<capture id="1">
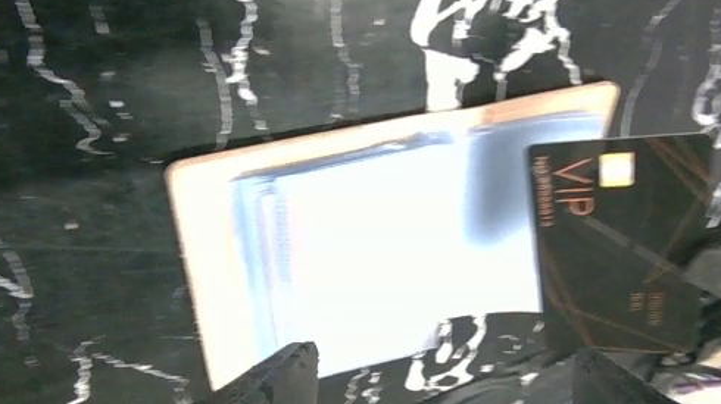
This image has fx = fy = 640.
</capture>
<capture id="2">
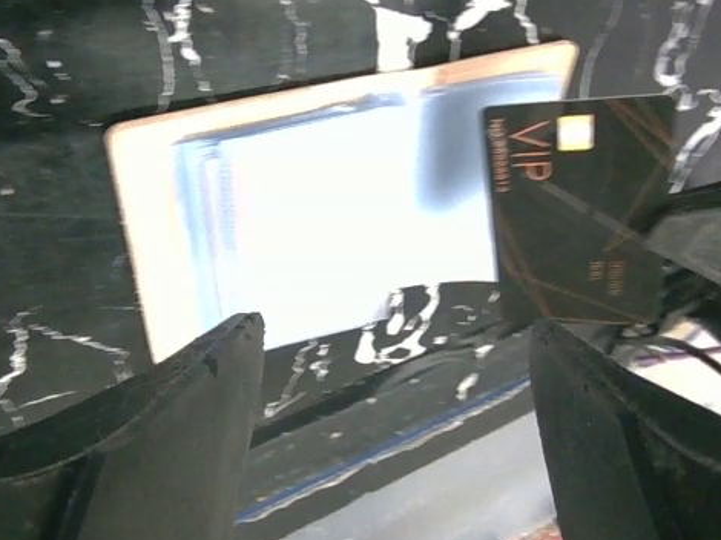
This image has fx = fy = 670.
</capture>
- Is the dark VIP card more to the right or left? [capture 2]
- right
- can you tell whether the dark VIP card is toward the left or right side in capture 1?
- right
